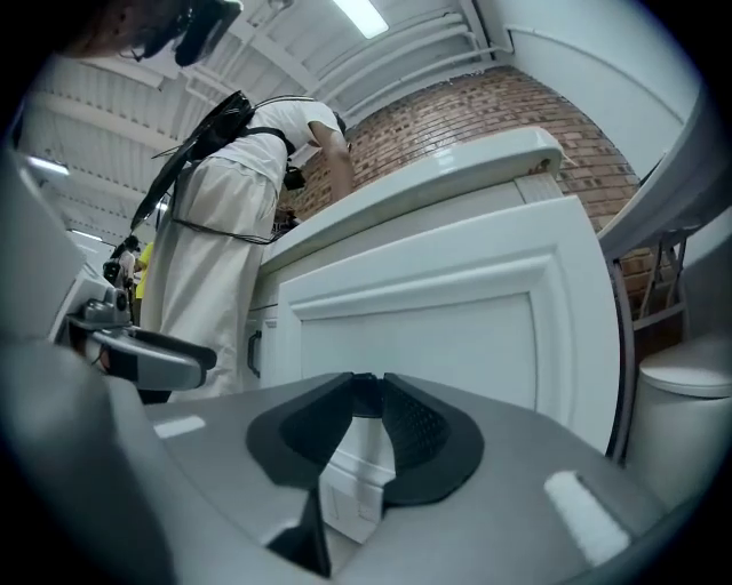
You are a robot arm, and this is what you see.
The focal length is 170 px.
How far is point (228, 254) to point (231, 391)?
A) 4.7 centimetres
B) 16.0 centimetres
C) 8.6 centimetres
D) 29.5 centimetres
D
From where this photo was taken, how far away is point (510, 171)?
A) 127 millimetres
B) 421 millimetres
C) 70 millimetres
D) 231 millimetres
A
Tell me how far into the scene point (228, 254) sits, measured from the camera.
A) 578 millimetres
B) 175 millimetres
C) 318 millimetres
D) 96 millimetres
C
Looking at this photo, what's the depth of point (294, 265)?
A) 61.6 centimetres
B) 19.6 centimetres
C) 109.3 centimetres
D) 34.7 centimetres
D
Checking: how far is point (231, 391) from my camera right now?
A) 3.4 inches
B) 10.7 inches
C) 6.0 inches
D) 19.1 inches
B
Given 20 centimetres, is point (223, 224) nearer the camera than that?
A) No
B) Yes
A
